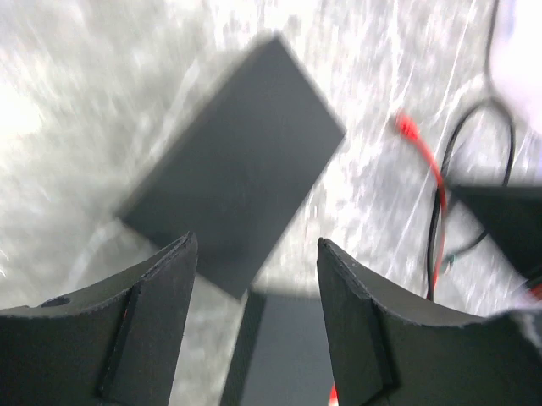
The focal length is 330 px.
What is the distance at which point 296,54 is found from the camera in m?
0.26

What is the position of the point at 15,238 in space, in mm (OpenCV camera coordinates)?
(-130, 17, 168)

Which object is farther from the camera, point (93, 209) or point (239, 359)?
point (239, 359)

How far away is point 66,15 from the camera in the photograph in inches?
6.76

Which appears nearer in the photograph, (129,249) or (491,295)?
(129,249)

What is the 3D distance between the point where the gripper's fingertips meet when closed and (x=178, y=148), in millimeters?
79

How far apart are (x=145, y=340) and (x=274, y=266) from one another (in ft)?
0.61

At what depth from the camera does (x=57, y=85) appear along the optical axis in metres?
0.17

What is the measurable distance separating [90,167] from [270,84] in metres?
0.12

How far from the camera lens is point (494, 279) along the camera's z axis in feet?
1.86

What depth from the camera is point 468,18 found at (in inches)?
16.75

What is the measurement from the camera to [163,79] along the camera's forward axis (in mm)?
204

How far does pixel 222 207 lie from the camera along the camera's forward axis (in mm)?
209

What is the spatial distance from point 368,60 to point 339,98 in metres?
0.06

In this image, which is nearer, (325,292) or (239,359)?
(325,292)

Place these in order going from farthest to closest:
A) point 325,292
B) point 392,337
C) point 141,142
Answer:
point 141,142 > point 325,292 > point 392,337

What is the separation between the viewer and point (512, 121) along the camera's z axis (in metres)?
0.54

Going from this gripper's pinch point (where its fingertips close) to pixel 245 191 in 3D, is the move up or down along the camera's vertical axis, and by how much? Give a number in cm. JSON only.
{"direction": "up", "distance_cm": 2.7}

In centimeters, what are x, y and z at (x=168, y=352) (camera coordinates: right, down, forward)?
(-3.4, 5.0, 11.1)

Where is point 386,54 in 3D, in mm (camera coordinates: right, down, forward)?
(118, -152, 332)

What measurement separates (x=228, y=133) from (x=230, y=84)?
0.03m

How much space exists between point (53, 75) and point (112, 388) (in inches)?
6.51

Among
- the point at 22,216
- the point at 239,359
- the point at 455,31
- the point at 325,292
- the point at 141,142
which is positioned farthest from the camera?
the point at 455,31

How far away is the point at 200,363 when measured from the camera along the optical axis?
239mm

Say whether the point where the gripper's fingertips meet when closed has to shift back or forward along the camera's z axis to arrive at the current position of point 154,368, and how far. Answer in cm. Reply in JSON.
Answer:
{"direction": "back", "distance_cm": 5.2}

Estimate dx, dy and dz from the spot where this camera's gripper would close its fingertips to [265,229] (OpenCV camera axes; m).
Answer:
(0.003, -0.001, 0.081)

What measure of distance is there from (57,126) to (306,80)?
16.2 cm
